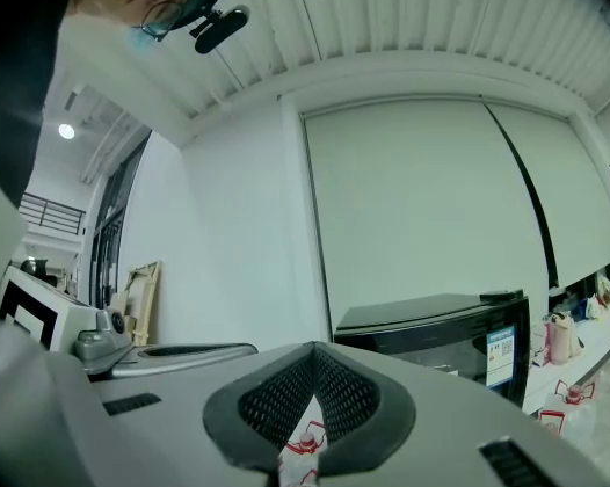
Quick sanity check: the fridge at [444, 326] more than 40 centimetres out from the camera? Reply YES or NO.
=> NO
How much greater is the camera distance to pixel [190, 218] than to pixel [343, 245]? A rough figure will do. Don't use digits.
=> twenty-two centimetres
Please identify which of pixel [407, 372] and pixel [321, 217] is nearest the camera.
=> pixel [407, 372]
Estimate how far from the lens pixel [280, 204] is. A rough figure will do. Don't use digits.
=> one hundred six centimetres
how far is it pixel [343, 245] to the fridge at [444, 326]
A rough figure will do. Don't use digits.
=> eighty-two centimetres
